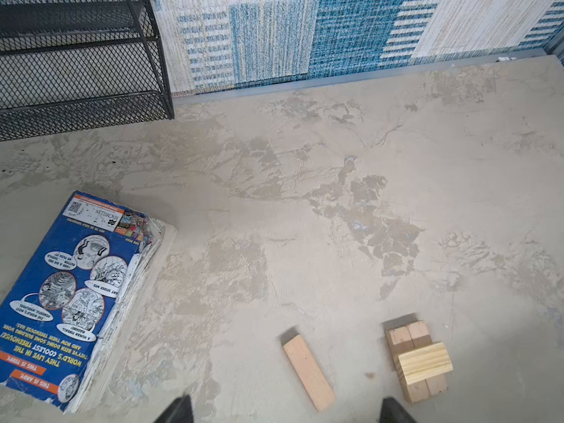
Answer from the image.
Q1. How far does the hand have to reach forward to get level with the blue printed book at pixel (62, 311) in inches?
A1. 6.3 inches in the pointing direction.

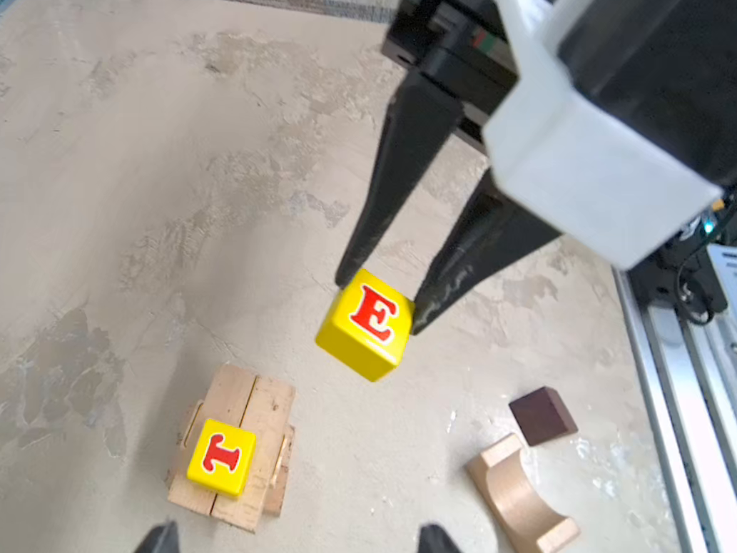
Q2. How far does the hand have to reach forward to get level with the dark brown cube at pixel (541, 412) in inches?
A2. 7.2 inches in the pointing direction.

